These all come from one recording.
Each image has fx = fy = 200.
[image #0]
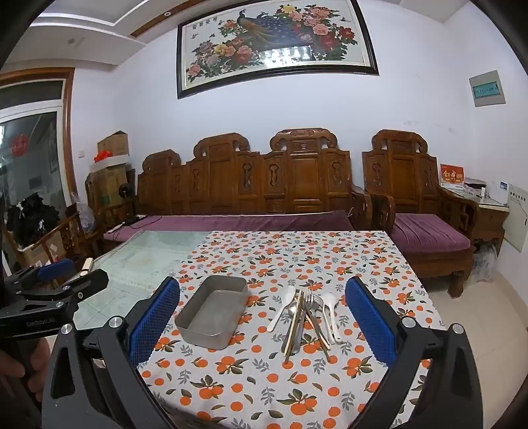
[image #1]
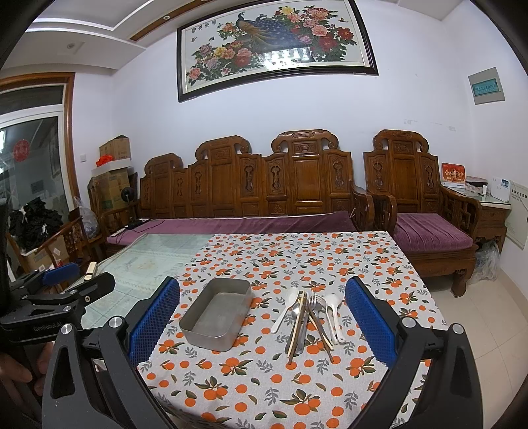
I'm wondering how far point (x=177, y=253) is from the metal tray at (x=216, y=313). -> about 0.477 m
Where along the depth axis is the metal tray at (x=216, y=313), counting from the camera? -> about 0.481 m
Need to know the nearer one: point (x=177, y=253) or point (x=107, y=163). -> point (x=177, y=253)
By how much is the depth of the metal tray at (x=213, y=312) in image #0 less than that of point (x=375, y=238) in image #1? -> 0.297 m
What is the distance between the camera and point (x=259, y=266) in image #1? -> about 0.698 m
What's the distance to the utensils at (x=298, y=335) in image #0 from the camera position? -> about 0.387 m
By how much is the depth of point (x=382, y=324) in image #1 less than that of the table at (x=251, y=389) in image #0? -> 0.201 m
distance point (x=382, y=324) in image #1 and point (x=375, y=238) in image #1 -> about 0.822 m
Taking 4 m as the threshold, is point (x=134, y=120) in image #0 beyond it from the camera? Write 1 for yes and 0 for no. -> 0
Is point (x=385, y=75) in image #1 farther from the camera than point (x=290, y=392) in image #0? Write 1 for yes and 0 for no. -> 1
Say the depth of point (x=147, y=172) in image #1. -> about 1.906 m
